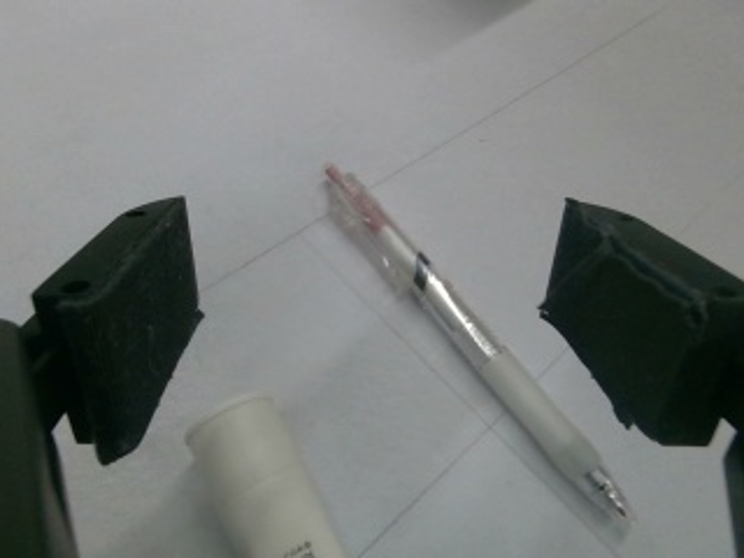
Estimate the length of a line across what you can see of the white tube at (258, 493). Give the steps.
Real size ~ 2.2 cm
Opposite edges: (217, 514), (305, 471)
Size in the image = sqrt((305 - 217)**2 + (514 - 471)**2) = 98 px
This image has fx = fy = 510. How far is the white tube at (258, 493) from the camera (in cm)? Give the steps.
Depth = focal length * real size / size in the image = 510 * 2.2 / 98 = 11.4 cm
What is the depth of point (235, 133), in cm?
20.9
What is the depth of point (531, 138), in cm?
21.9
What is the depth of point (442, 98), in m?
0.231
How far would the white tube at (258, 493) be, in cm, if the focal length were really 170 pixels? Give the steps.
Depth = focal length * real size / size in the image = 170 * 2.2 / 98 = 3.8 cm
